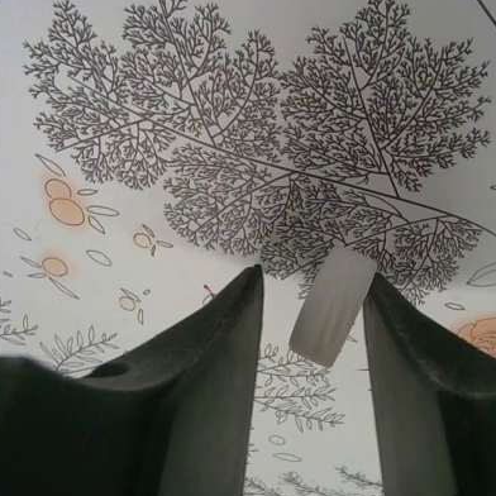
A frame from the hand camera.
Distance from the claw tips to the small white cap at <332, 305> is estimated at 1.9 centimetres.
